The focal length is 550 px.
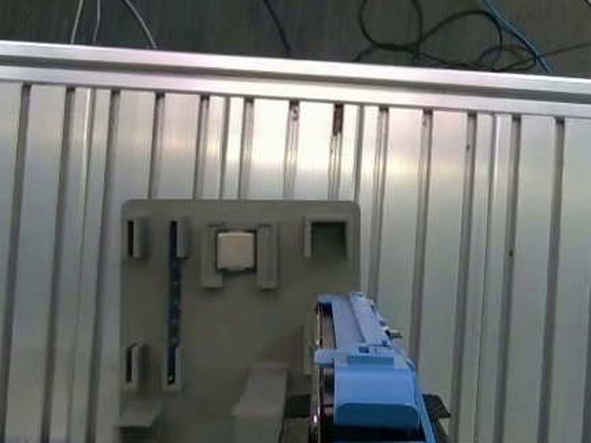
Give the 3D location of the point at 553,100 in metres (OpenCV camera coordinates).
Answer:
(0.233, -0.109, 0.476)

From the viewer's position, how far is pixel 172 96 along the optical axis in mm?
489

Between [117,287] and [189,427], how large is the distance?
0.447 ft

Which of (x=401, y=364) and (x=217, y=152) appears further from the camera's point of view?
(x=217, y=152)

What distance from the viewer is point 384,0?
1323mm

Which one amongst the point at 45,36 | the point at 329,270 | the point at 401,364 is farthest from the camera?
the point at 45,36

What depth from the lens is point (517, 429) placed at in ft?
1.548

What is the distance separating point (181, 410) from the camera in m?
0.471

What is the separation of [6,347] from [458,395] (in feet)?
1.320

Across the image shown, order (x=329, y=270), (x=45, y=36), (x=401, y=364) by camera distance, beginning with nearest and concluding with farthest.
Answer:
(x=401, y=364)
(x=329, y=270)
(x=45, y=36)

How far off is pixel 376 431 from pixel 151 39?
137.6 cm

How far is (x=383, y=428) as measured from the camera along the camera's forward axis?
12.1cm

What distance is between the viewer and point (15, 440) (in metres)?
0.491

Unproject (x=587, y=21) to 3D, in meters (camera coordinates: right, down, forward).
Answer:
(0.731, -0.502, 1.306)

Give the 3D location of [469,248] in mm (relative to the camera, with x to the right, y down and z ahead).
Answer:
(155, 24, 476)

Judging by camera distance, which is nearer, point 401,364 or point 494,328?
point 401,364

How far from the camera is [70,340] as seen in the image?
491mm

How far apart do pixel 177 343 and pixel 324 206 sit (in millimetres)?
170

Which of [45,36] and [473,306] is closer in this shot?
[473,306]

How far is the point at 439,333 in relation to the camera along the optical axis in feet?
1.563

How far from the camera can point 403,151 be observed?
0.480 meters

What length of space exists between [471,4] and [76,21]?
0.981m

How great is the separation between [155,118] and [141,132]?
17 mm
